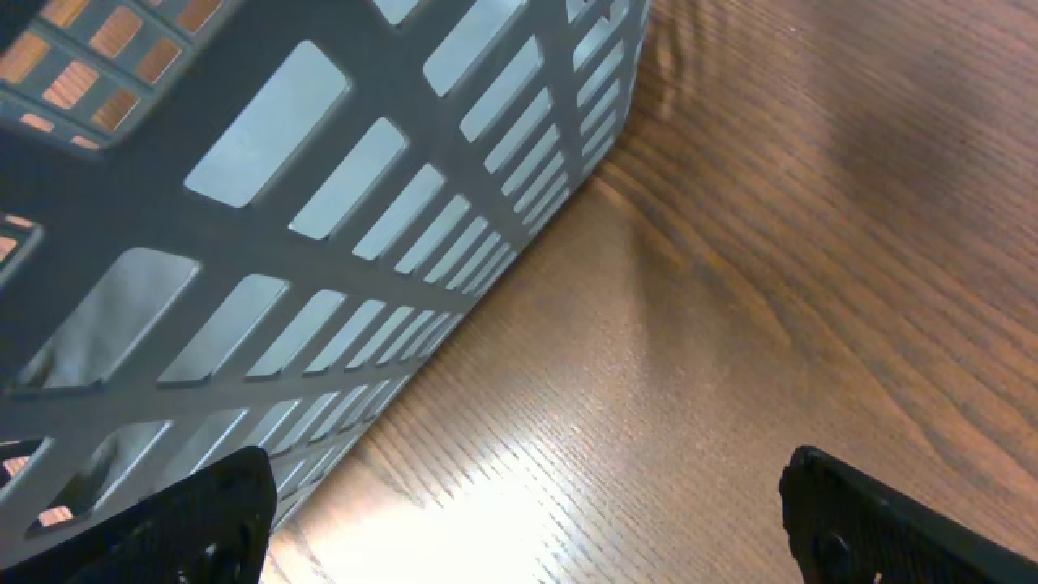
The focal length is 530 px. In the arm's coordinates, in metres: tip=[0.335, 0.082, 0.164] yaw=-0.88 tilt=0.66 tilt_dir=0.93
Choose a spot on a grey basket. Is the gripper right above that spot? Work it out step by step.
Grey basket: at (326, 172)
Spot straight below the gripper: (581, 423)
Gap right in the picture ≈ -0.028 m
Gap up in the picture ≈ 0.051 m
Picture right, in the arm's axes = (cos(yaw), sin(yaw)) = (cos(-0.88), sin(-0.88)) = (0.637, -0.771)
Picture up, in the arm's axes = (-sin(yaw), cos(yaw)) = (0.771, 0.637)
Move = gap right * picture right + gap up * picture up = -0.028 * (0.637, -0.771) + 0.051 * (0.771, 0.637) = (0.021, 0.054) m
Target = tip + move = (0.335, 0.082) + (0.021, 0.054) = (0.356, 0.136) m
Length of the move = sqrt(0.021^2 + 0.054^2) = 0.058 m
Lined up (within 0.02 m)? 0.058 >= 0.02, so no
